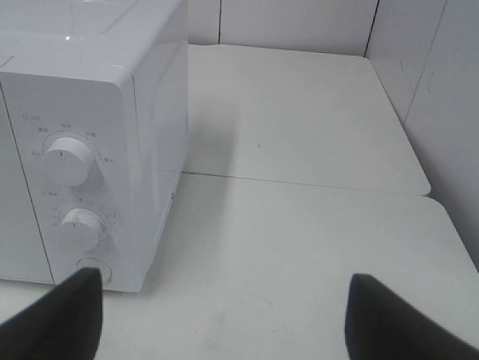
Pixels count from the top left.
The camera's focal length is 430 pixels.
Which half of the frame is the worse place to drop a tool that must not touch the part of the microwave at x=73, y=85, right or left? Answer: Left
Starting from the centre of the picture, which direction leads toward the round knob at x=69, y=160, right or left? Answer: Left
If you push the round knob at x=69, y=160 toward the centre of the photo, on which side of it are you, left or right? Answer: Left
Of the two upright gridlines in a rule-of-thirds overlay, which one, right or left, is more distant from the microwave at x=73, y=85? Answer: Right
